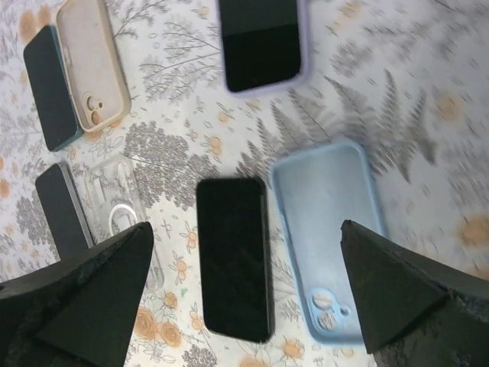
true length of the black phone near x=231, y=198 (centimeters)	14.5
Distance (the black phone near x=231, y=198, the pale purple case near x=286, y=84) (centimeters)	10.6
